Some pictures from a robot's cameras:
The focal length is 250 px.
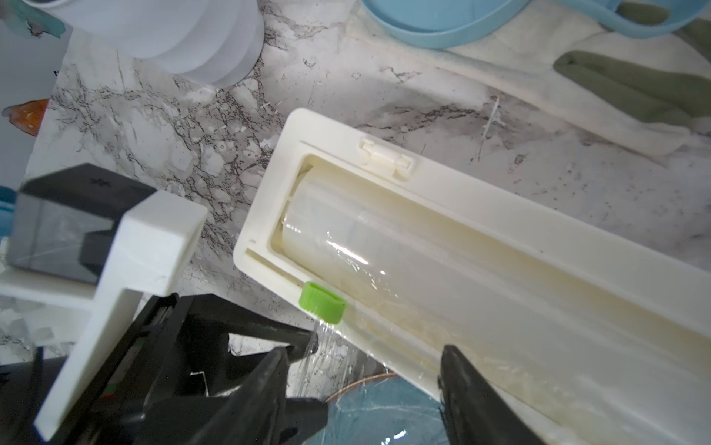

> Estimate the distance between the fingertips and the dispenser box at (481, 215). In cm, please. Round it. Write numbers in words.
eight centimetres
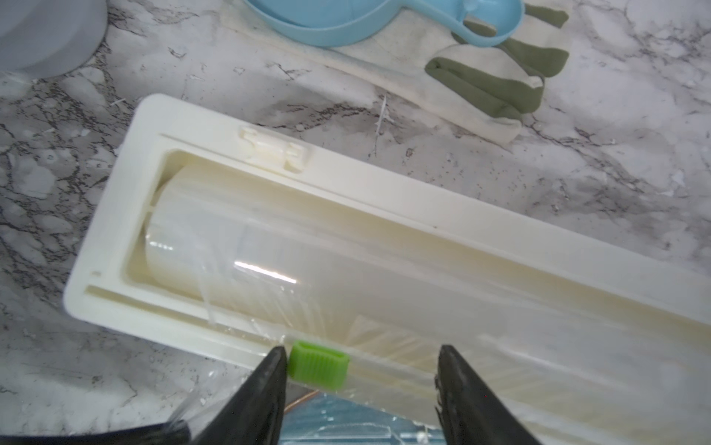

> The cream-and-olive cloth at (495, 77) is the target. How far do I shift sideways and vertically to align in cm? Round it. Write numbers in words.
ten centimetres to the right, then nine centimetres up
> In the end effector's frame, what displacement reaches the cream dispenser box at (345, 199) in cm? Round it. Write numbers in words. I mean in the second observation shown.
one centimetre to the left, then five centimetres up, then four centimetres forward
